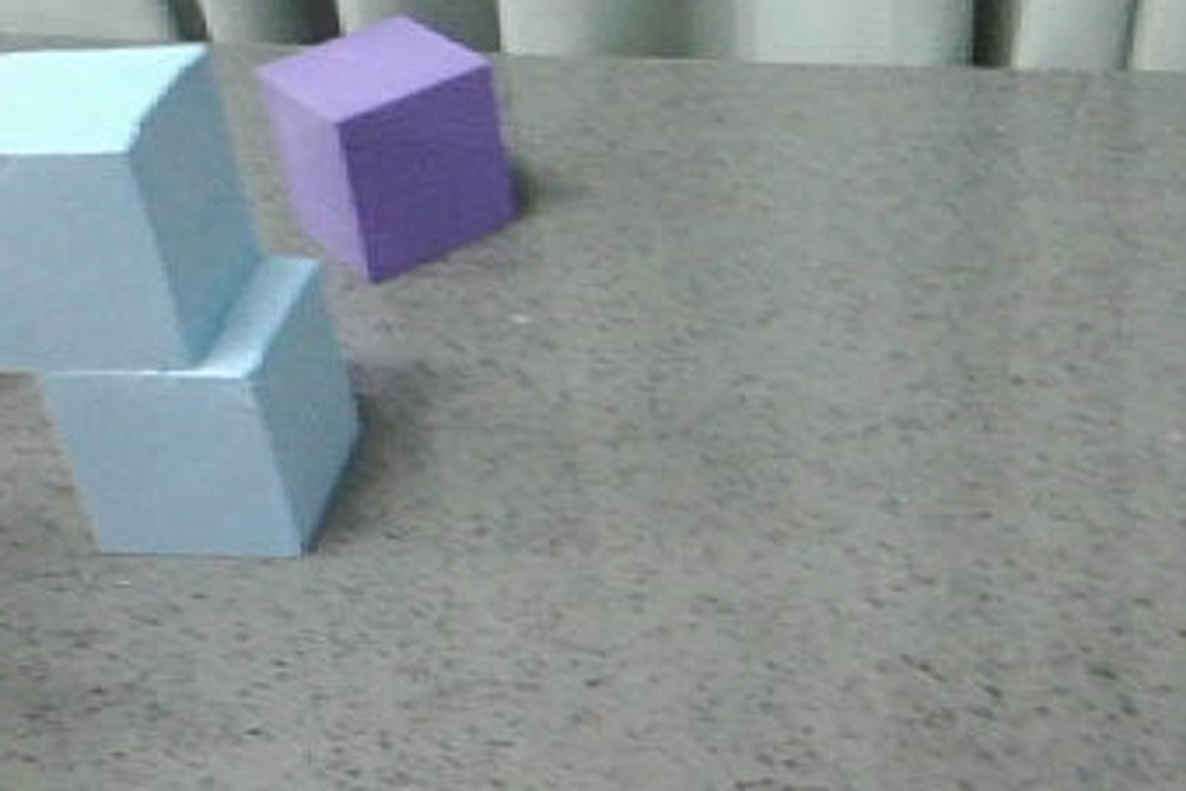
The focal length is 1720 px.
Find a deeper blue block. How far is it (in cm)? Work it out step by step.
Location: (211, 425)
Edge pixels: (78, 482), (350, 381)
Apparent size = √((350 − 78)² + (482 − 381)²) = 290 px
Physical size ≈ 8.1 cm
Distance = focal length × physical size / apparent size = 1720 × 8.1 / 290 = 48.0 cm
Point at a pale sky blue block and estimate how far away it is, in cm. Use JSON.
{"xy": [78, 201], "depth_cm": 41.0}
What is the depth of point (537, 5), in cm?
71.2
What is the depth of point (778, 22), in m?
0.697
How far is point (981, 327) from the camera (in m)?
0.523
